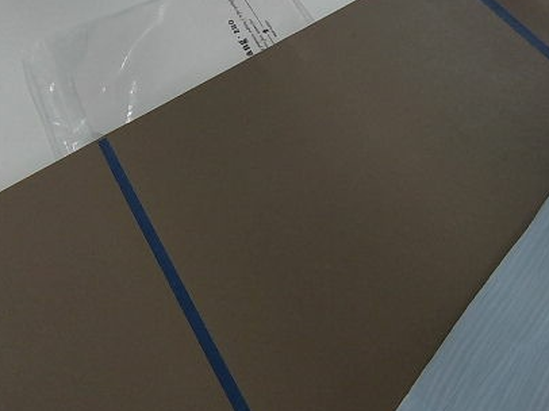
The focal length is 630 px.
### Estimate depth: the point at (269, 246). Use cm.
53.3 cm.

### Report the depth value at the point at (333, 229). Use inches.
Close to 20.9 in.

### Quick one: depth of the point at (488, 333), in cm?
Estimated at 46.8 cm.

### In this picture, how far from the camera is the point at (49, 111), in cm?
Somewhere near 78.2 cm.

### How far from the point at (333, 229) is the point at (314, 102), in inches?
It's about 5.3 in.

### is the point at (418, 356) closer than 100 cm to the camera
yep

